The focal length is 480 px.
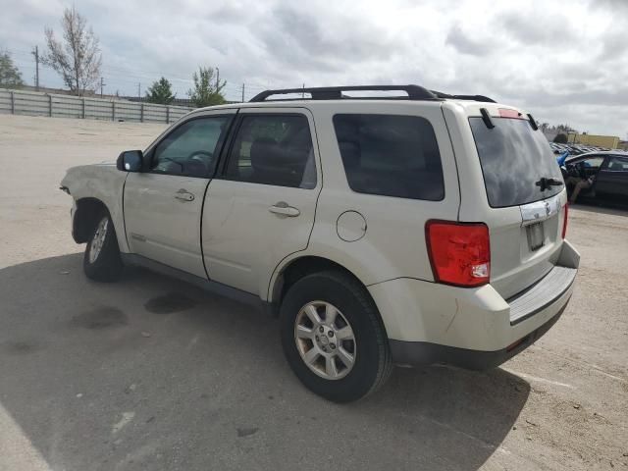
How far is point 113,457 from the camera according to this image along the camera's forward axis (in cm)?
244

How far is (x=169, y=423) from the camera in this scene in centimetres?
274

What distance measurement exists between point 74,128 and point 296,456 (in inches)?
1225

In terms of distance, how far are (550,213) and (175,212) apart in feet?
8.97

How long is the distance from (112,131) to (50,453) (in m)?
30.0

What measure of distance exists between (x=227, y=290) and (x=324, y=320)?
3.15 feet

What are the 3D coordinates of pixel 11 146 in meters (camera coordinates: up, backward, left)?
(2.94, -16.03, 10.02)

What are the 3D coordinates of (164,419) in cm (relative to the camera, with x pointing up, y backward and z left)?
(-105, -277, 86)

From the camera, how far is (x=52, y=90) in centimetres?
5909

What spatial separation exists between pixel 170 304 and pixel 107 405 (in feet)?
5.37

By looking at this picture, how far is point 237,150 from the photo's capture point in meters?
3.54

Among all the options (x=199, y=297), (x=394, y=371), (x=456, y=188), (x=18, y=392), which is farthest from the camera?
(x=199, y=297)

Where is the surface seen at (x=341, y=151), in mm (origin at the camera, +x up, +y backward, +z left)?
(505, -2914, -168)

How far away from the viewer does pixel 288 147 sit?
10.5 ft

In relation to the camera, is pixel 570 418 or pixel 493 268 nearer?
pixel 493 268

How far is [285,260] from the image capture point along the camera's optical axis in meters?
3.11

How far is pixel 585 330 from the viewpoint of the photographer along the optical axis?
4.40 metres

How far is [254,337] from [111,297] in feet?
5.12

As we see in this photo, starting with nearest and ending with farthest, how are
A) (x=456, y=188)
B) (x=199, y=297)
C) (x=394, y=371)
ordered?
(x=456, y=188) < (x=394, y=371) < (x=199, y=297)

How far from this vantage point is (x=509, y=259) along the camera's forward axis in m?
2.67

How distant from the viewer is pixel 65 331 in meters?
3.79

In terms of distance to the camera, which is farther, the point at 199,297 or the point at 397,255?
the point at 199,297
